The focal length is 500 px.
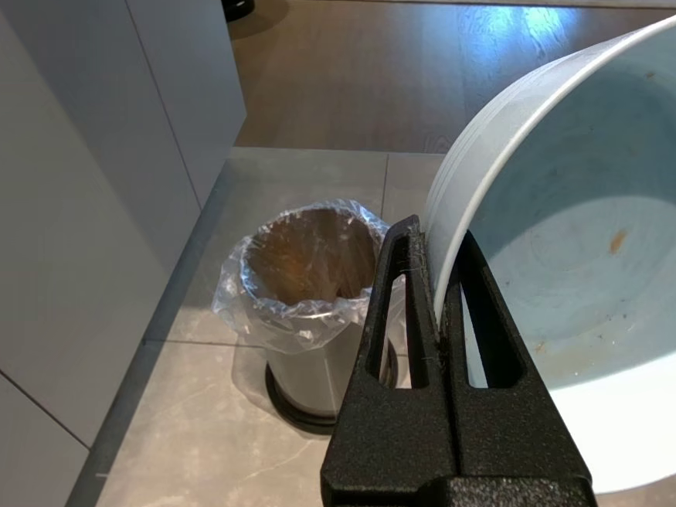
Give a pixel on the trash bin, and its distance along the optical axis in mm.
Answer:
[292,322], 607 mm

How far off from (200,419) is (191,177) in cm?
44.2

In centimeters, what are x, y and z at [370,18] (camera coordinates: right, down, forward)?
(12.1, -85.1, 183.2)

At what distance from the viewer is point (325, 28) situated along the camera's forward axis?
5.855ft

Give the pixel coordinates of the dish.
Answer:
[663,229]

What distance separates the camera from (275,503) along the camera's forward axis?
0.740 meters

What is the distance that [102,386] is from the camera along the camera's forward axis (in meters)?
0.736

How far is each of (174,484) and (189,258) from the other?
1.499ft

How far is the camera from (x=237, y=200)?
3.918 feet

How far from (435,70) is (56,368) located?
132.6 centimetres

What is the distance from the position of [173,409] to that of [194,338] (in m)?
0.137

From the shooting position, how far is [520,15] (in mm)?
1814

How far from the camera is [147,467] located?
79.3 cm

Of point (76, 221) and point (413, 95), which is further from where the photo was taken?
point (413, 95)

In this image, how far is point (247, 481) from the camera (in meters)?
0.764

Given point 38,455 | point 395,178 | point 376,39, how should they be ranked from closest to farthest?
point 38,455 < point 395,178 < point 376,39

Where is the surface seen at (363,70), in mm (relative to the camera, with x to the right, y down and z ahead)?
(82, -568, 1573)

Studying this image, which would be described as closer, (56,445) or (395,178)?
(56,445)

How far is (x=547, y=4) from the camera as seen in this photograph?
1.866 m
